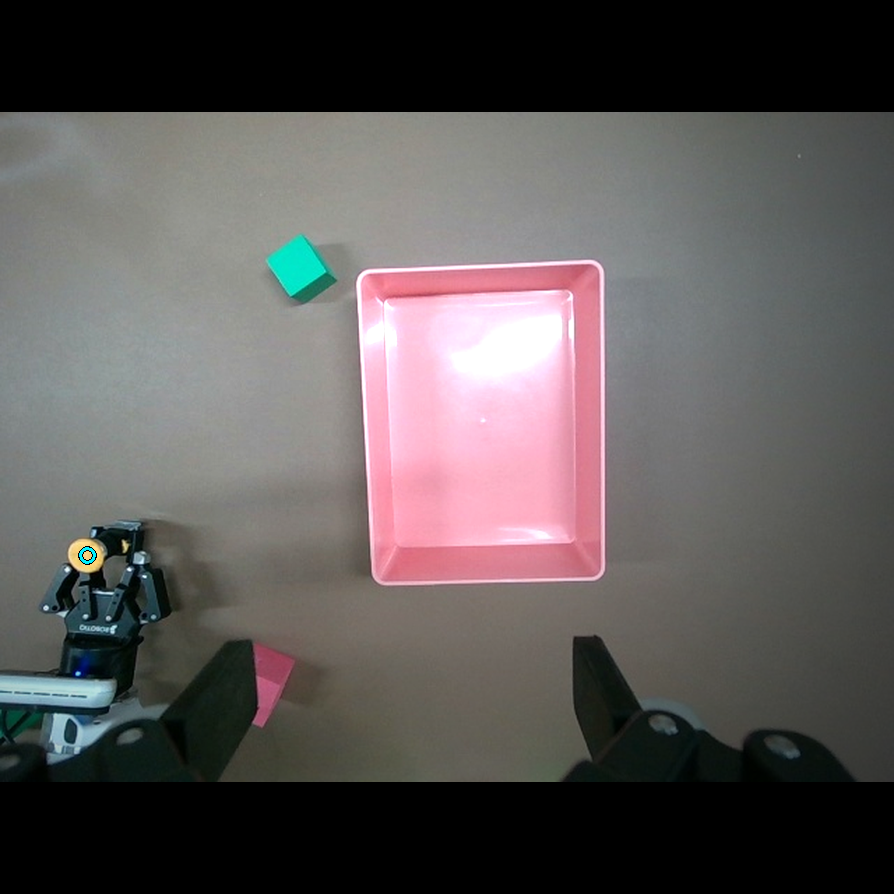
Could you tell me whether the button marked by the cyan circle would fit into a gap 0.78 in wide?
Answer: no
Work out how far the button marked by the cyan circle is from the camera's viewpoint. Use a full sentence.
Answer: The button marked by the cyan circle is at a depth of 22.3 in.
